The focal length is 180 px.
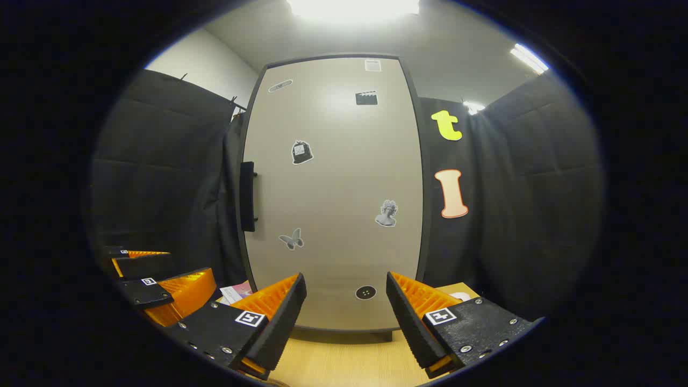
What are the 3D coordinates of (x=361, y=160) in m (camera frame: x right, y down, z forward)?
(0.031, -0.072, 0.293)

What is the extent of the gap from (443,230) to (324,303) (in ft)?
2.59

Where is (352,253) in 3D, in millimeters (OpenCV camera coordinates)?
(16, 117, 297)

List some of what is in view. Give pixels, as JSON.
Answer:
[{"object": "worktop", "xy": [344, 360]}]

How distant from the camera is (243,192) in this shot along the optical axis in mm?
288

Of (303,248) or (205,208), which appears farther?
(205,208)

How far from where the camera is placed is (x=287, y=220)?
30.9cm

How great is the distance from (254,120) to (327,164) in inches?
8.80

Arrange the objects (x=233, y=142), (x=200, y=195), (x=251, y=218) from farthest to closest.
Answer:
(x=233, y=142)
(x=200, y=195)
(x=251, y=218)

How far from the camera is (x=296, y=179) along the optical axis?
0.31m

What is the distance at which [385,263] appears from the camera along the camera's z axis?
29.0cm

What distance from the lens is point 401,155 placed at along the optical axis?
284mm

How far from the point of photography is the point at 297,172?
0.31m

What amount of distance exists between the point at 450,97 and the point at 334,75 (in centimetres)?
136.9

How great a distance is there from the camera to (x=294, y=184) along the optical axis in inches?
12.10

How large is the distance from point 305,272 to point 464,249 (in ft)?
2.94

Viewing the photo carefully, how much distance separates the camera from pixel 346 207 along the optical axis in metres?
0.30

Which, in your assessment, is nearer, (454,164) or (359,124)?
(359,124)
